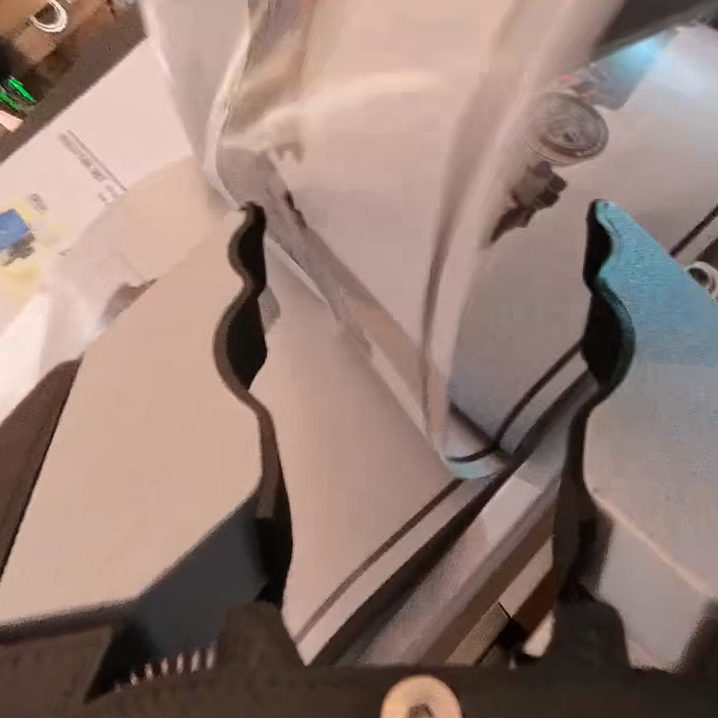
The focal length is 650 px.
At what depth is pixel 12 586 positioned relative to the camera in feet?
0.229

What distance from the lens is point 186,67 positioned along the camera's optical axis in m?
0.150

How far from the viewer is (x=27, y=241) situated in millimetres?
315

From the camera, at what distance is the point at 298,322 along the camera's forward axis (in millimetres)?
228

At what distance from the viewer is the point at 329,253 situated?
125mm

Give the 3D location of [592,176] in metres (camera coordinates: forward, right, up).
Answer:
(0.184, 0.072, 0.057)

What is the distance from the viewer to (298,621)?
0.603ft

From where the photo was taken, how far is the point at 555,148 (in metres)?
0.186

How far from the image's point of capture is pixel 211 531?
0.236 ft

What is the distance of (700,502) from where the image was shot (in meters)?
0.069
